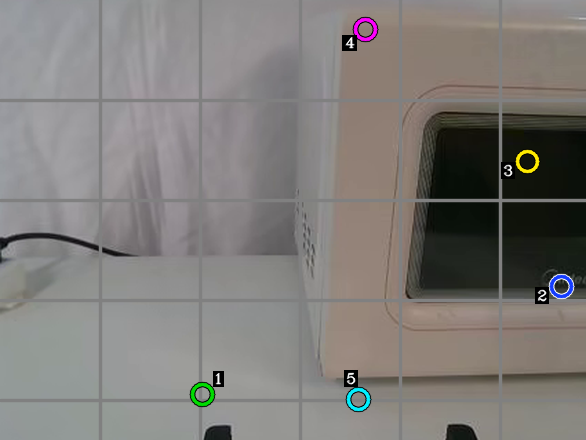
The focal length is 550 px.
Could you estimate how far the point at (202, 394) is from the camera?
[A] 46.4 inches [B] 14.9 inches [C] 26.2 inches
B

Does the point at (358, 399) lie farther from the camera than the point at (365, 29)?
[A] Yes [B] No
A

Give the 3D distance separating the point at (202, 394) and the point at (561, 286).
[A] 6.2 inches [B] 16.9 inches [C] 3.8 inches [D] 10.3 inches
D

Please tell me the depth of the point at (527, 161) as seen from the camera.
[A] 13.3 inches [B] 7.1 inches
A

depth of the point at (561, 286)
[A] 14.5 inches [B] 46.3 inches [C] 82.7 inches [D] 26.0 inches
A

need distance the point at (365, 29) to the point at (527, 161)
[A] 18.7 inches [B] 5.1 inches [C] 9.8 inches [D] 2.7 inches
B

